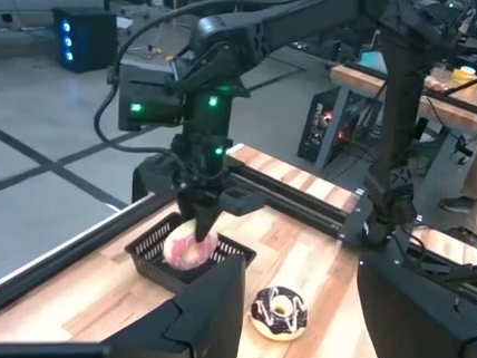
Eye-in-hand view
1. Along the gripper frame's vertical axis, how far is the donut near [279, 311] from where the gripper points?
down: 0.255 metres
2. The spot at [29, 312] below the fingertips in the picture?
yes
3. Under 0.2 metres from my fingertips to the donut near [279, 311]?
no
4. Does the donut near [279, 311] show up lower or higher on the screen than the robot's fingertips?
lower
